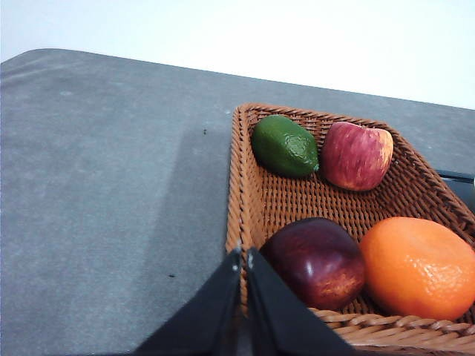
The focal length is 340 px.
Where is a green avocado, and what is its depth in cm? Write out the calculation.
Pixel: (286, 147)
Edge pixels: (253, 128), (318, 169)
Size in pixels = sqrt((318 - 253)^2 + (169 - 128)^2) = 77 px
Physical size ≈ 8.3 cm
Depth = focal length * physical size / size in pixels = 340 * 8.3 / 77 = 36.6 cm
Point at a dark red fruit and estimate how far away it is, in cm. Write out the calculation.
Pixel: (318, 262)
Edge pixels: (288, 224), (353, 299)
Size in pixels = sqrt((353 - 288)^2 + (299 - 224)^2) = 99 px
Physical size ≈ 5.9 cm
Depth = focal length * physical size / size in pixels = 340 * 5.9 / 99 = 20.3 cm
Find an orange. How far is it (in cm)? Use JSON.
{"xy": [419, 266], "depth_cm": 20.8}
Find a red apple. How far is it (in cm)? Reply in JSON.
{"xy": [355, 154], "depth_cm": 33.2}
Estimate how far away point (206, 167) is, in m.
0.388
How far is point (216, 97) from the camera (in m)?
0.583
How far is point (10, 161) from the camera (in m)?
0.342
